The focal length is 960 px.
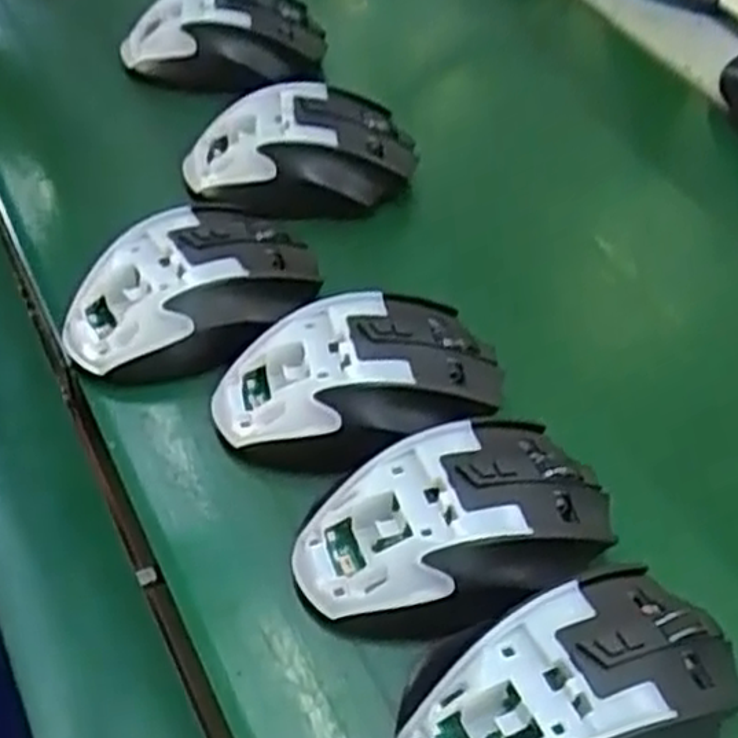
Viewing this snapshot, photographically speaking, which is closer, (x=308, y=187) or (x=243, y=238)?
(x=243, y=238)

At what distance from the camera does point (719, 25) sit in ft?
2.204

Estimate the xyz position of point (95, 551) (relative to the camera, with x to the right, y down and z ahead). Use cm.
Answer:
(-10.2, 6.8, 35.0)

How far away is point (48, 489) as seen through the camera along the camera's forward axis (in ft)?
1.210

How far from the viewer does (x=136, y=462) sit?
0.391 m

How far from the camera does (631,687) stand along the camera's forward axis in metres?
0.283

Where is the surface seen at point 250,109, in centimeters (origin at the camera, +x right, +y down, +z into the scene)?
(-6.1, -13.1, 51.5)

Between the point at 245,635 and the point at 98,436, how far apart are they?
11.7 centimetres

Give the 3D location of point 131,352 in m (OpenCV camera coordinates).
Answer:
(-0.100, -0.006, 0.408)

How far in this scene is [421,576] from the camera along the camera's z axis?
1.055 ft

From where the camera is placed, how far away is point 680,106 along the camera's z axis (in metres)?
0.674

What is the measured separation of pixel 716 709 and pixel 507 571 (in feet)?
0.255

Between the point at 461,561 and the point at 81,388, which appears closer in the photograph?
the point at 461,561

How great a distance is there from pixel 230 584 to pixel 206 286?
0.133 meters

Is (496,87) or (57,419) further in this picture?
(496,87)

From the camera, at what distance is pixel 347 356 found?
381 millimetres

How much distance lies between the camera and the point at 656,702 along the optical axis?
0.921ft

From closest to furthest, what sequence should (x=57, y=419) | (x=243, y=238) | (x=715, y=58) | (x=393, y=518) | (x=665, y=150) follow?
(x=393, y=518) → (x=57, y=419) → (x=243, y=238) → (x=715, y=58) → (x=665, y=150)

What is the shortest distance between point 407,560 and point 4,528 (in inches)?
5.94

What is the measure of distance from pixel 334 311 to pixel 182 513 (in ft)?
0.335

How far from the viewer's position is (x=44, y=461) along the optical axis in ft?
1.251

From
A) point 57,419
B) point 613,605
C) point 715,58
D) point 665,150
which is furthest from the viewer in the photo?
point 665,150

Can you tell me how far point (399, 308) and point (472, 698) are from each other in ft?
0.576
